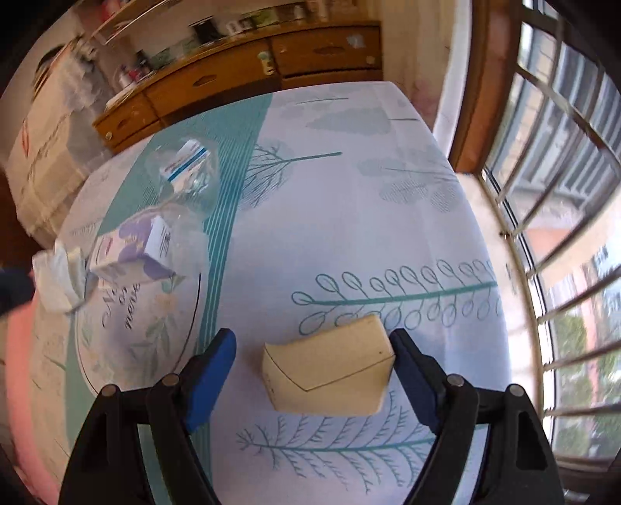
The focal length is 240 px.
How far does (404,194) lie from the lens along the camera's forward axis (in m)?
0.158

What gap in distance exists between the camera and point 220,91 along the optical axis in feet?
1.950

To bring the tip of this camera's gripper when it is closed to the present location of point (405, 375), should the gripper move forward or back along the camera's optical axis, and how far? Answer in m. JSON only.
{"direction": "back", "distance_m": 0.041}

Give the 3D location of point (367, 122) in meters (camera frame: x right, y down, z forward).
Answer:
(0.057, -0.147, 0.204)

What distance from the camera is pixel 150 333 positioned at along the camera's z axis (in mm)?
143

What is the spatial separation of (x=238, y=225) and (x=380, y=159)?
4.98 inches

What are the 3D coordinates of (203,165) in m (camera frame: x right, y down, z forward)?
(-0.080, -0.076, 0.153)

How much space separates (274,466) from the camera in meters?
0.096

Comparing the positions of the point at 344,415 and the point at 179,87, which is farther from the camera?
the point at 179,87

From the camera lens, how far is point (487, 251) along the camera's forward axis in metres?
0.128

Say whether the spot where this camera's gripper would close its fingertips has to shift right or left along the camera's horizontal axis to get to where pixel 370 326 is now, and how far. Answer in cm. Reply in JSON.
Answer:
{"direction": "right", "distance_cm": 2.6}

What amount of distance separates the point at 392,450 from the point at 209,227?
19.6 centimetres

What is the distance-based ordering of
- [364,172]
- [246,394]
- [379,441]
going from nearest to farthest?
[379,441] < [246,394] < [364,172]

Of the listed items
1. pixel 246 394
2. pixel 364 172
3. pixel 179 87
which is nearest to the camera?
pixel 246 394

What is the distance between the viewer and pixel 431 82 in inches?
12.95

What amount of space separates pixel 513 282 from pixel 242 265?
611 mm

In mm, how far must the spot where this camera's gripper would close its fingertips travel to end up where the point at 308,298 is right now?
20

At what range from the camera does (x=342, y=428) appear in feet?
0.336

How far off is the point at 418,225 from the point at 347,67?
71.7cm

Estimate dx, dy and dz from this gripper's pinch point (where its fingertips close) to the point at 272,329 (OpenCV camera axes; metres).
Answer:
(-0.024, -0.001, 0.003)

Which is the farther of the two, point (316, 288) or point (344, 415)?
point (316, 288)

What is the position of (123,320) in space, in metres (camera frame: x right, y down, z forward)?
(-0.160, 0.045, 0.152)

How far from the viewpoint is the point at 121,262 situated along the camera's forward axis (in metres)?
0.138

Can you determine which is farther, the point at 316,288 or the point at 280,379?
the point at 316,288

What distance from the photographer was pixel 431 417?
0.203ft

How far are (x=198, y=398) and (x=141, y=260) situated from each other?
122 mm

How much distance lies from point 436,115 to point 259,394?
569mm
